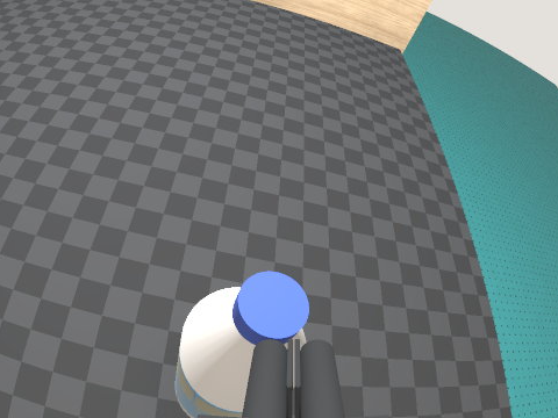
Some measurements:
**Question:** Give the depth of the bottle located at 226,350 relative to the camera. Reply in plain English.
**Answer:** Estimated at 160 millimetres.

**Question:** Looking at this photo, what's the depth of pixel 434,333? Reply in plain English.
**Answer:** It's roughly 382 millimetres from the lens.

**Question:** Tell me the distance from the viewpoint to pixel 260,102. Reply in plain English.
**Answer:** 549 millimetres, roughly.

**Question:** Tell me how far into the scene pixel 321,301 sits, measured from the camera. Reply in plain English.
**Answer:** Close to 371 millimetres.

**Question:** Checking: how far is pixel 385,359 from my camera right now? Reply in plain English.
**Answer:** About 348 millimetres.

